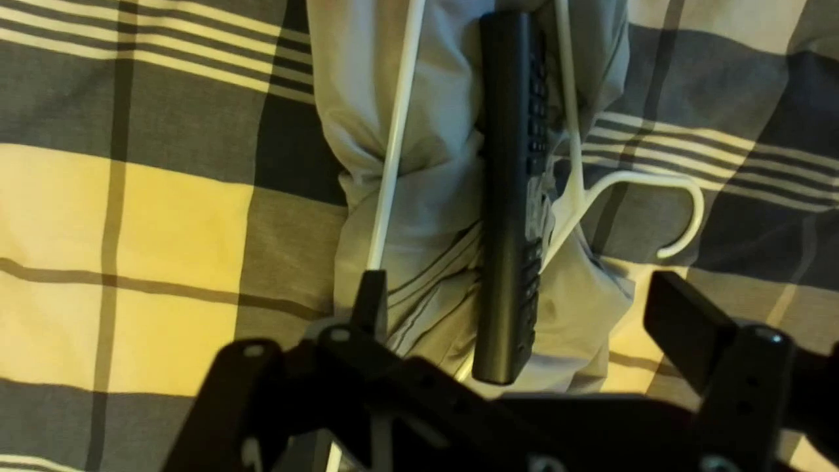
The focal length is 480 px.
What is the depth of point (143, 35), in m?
0.268
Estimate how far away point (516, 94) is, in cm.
23.0
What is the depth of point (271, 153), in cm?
29.8
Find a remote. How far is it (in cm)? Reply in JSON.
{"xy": [511, 35], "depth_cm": 22.3}
